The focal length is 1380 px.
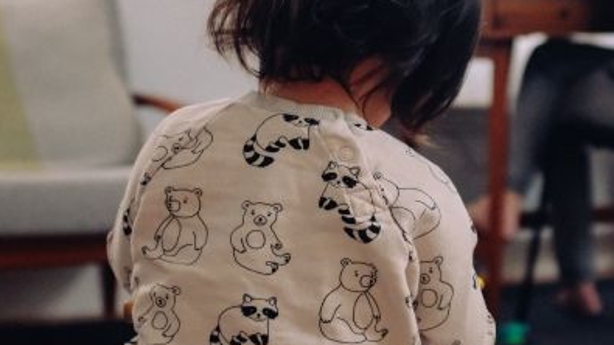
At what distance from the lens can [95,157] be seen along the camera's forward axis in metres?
2.99

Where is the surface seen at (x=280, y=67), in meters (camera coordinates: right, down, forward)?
(-0.02, -0.08, 0.99)

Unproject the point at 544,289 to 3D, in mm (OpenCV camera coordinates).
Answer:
(645, 318, 3706)

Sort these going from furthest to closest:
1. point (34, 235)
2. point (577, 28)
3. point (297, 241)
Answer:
point (577, 28), point (34, 235), point (297, 241)

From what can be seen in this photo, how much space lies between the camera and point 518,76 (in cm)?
385

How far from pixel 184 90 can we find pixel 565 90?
96cm

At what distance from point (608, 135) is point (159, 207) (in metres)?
2.20

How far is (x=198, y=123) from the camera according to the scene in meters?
1.00

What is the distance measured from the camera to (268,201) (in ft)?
3.12

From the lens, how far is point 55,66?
3.01 meters

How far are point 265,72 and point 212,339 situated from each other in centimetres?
20

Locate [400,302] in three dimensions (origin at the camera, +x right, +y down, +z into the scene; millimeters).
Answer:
(65, 90, 953)

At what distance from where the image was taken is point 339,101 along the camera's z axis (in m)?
1.01

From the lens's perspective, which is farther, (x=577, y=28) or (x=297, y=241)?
(x=577, y=28)

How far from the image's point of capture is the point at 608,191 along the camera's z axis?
3.94 m

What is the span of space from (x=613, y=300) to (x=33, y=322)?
1476mm

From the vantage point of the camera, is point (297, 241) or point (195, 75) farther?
point (195, 75)

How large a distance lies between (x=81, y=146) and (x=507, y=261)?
4.44ft

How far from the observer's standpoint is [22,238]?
2.56 m

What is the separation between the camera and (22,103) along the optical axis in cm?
295

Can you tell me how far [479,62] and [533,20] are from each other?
0.63 meters

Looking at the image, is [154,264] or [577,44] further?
[577,44]

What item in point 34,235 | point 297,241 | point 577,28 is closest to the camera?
point 297,241
